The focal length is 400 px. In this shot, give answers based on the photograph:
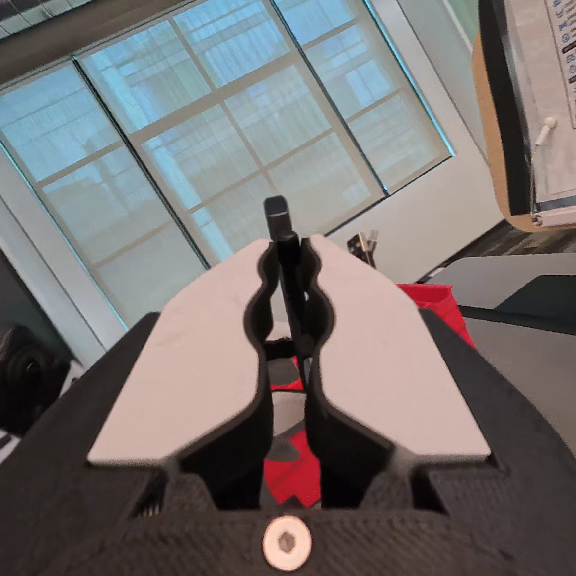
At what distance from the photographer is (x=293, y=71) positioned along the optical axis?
3110 millimetres

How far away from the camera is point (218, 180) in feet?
9.932

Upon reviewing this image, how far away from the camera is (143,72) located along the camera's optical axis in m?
2.882

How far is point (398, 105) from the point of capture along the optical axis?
129.37 inches

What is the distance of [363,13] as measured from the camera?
319.8cm

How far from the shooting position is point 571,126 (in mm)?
341

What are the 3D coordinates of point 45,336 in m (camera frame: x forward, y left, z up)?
(1.380, 0.821, -0.155)

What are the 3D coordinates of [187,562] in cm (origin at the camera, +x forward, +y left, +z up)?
(5.1, 1.2, -3.3)

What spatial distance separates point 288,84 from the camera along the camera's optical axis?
10.192ft

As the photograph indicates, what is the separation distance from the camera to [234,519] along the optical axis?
2.16 inches

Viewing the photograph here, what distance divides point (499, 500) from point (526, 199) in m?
0.426

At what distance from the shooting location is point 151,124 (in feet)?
9.550

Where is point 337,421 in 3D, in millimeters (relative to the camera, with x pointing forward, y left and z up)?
(71, -9, -23)

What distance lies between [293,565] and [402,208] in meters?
3.388
